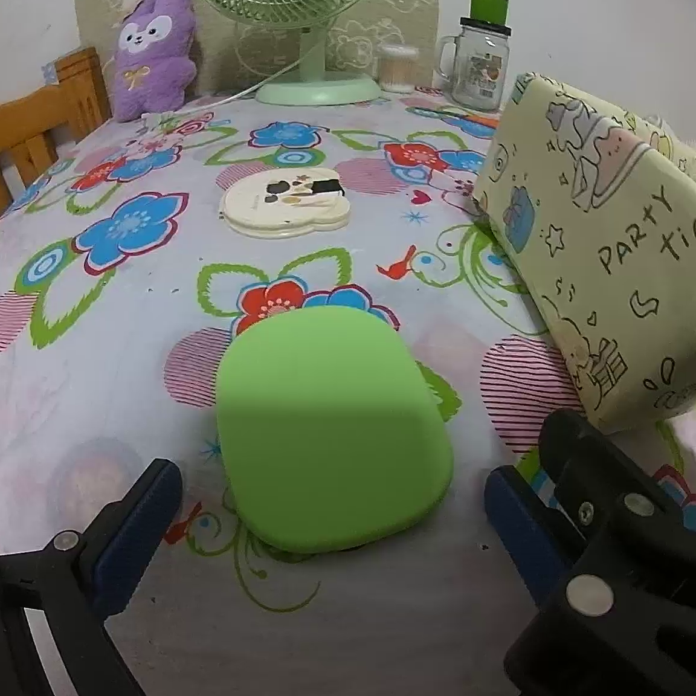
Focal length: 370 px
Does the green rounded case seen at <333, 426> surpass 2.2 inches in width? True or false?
True

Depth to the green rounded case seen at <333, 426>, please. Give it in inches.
4.7 inches

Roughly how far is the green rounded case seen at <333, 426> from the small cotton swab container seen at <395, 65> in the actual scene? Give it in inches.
21.3 inches

